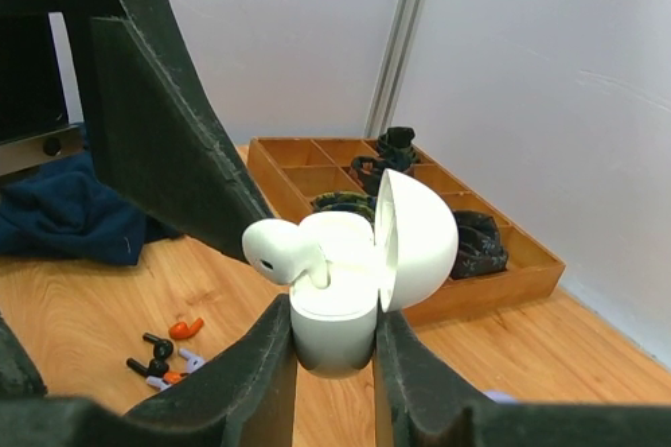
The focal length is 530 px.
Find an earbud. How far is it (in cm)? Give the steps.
Pixel: (281, 251)
Edge pixels: (244, 249), (323, 255)
Size in pixels = √((323 − 244)² + (255 − 249)²) = 79 px
True size ≈ 2.0 cm
Depth = focal length × true size / size in pixels = 530 × 2.0 / 79 = 13.4 cm
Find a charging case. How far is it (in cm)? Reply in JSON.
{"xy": [408, 267], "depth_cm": 11.1}
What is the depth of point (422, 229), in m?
0.117
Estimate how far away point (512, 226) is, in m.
0.659
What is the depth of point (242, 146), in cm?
79.4
